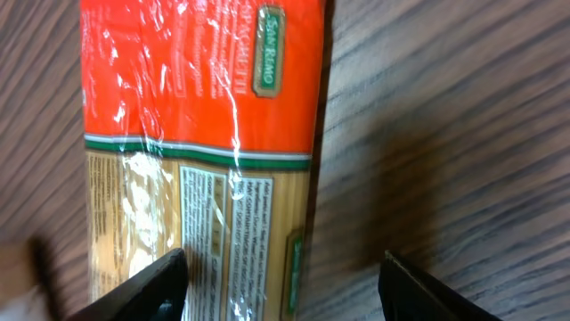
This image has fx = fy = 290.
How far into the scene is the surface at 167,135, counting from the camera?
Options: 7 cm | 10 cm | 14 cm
10 cm
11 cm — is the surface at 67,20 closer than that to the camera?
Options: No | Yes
No
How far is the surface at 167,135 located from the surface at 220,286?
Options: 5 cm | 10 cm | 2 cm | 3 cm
5 cm
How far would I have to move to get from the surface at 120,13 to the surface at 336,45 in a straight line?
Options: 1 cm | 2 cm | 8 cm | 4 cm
8 cm
